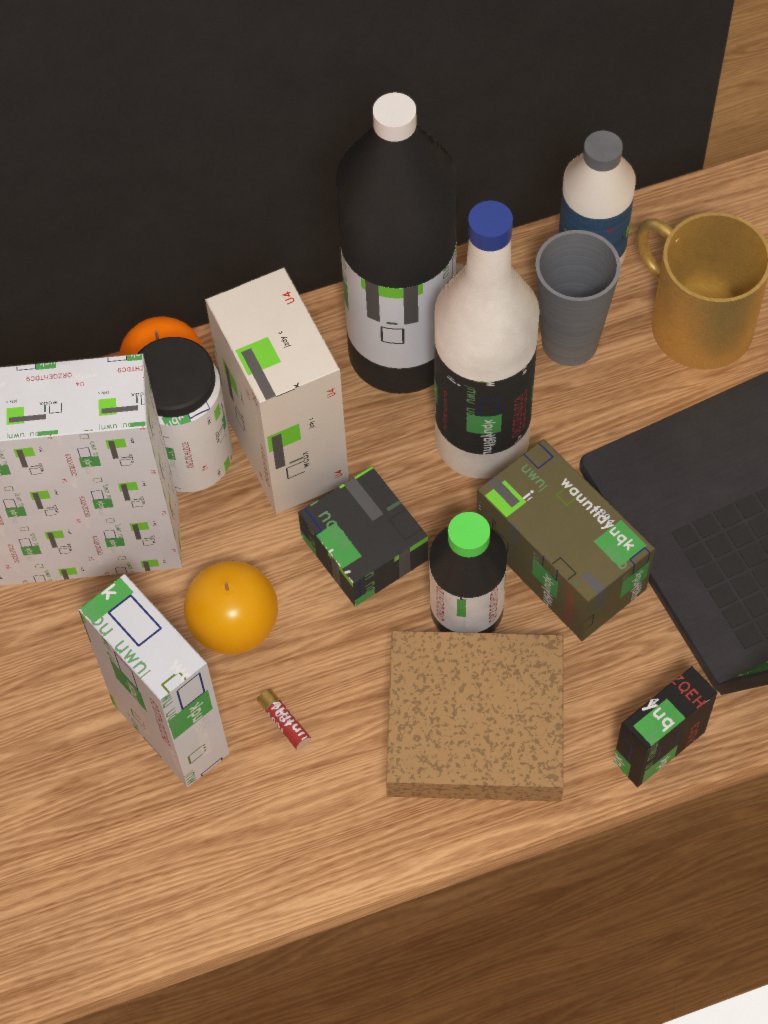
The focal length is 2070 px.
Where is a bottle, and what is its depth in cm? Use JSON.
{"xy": [485, 352], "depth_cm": 148.5}
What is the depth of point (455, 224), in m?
1.538
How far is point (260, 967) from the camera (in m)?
2.343
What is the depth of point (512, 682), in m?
1.536
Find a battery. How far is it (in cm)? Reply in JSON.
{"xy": [283, 719], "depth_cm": 154.7}
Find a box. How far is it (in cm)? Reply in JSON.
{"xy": [156, 679], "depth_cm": 139.2}
